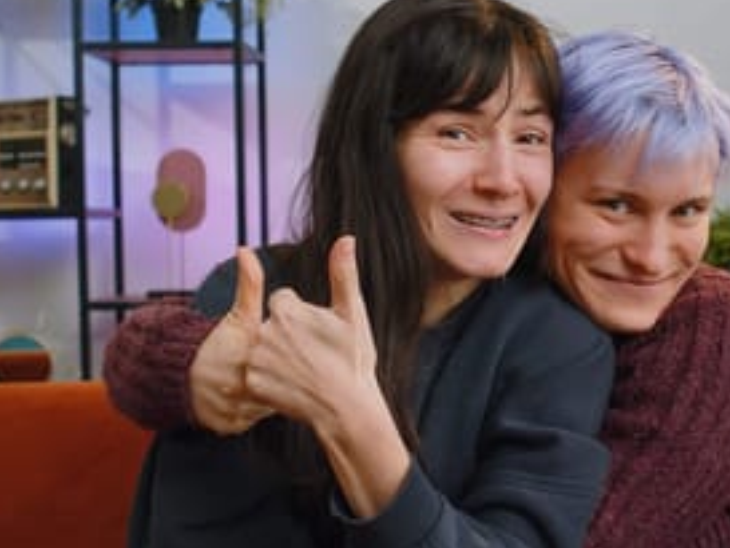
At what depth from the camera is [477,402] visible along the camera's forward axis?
55.4 inches

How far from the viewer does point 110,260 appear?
465cm

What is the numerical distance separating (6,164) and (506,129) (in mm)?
2994

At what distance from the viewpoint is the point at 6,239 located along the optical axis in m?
4.61

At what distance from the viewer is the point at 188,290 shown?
4578mm

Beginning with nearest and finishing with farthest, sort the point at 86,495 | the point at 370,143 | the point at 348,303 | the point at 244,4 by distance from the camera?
the point at 348,303 < the point at 370,143 < the point at 86,495 < the point at 244,4

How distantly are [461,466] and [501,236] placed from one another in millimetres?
210

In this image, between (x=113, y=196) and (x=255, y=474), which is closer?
(x=255, y=474)

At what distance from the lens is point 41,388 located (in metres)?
1.90

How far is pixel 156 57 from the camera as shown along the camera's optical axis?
4395 mm

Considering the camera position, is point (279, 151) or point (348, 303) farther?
point (279, 151)

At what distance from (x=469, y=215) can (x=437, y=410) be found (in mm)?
177

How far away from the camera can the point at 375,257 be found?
4.57ft

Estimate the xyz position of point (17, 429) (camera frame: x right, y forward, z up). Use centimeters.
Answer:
(-40, 187, -18)

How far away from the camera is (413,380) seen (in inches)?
56.3

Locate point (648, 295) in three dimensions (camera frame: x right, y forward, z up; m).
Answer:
(0.27, 1.49, -0.02)

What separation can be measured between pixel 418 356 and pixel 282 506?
0.20 m

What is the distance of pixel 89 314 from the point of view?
4472 millimetres

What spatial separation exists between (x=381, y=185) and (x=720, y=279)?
0.38 meters

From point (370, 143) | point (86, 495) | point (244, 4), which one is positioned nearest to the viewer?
point (370, 143)

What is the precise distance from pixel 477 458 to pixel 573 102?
35 centimetres

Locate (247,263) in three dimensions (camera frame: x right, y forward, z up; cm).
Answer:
(-9, 123, 1)

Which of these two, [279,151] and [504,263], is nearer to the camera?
[504,263]
